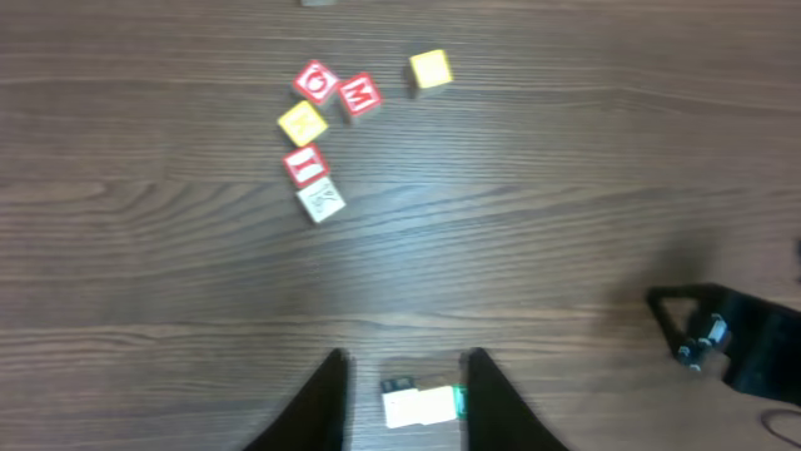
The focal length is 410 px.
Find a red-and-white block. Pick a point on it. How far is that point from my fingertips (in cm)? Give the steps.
Where the fingertips would meet: at (397, 370), depth ≈ 9.5 cm
Red-and-white block: at (304, 162), depth ≈ 34.1 cm
Ahead = object depth - fingertip depth = 34.1 - 9.5 = 24.6 cm
Right of the fingertips ≈ -8.0 cm
Down from the fingertips ≈ -8.8 cm
Total distance = sqrt(ahead^2 + right^2 + down^2) = sqrt(24.6^2 + (-8.0)^2 + (-8.8)^2) = 27.3 cm
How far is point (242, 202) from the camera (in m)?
0.36
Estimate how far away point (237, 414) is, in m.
0.36
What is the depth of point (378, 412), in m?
0.38
